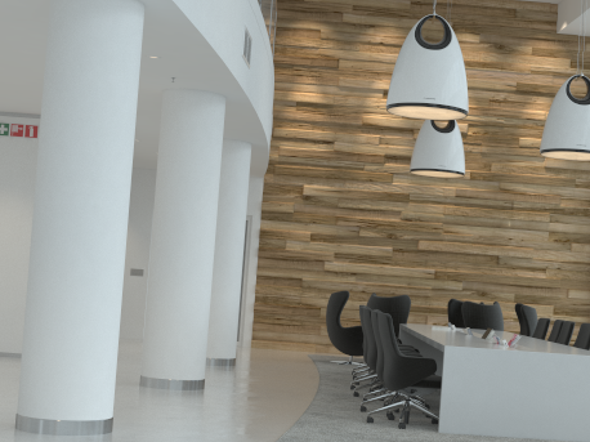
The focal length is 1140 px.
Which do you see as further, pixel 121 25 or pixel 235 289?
pixel 235 289

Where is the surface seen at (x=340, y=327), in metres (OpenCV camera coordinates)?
(0.70, 1.64, 17.49)

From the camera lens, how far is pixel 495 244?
2064cm

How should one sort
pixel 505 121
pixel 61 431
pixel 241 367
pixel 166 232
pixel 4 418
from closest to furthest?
pixel 61 431 → pixel 4 418 → pixel 166 232 → pixel 241 367 → pixel 505 121

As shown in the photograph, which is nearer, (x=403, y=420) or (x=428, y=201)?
(x=403, y=420)

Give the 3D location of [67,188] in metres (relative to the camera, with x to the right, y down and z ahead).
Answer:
(-1.56, -0.22, 8.13)

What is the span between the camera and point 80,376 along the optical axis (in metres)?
8.08

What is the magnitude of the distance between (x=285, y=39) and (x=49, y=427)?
552 inches

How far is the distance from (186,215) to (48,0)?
3.68 meters

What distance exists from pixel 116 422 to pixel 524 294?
42.3 ft

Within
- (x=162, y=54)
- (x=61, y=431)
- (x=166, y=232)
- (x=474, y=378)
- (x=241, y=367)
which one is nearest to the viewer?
(x=61, y=431)

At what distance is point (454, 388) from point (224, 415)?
6.50ft

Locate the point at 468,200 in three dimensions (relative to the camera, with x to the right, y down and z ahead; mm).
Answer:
(3169, -379, 20740)

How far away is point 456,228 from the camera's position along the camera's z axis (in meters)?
20.7

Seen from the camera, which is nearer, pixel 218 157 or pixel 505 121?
pixel 218 157

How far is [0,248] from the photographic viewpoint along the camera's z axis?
14958 mm

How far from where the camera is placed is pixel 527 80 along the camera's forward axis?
2077cm

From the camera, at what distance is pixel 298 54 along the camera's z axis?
21.1m

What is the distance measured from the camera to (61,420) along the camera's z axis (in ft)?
26.3

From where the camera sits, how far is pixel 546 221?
20555mm

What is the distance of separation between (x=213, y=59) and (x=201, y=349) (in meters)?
3.25

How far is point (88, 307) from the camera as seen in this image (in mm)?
8112

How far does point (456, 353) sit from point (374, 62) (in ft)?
40.3
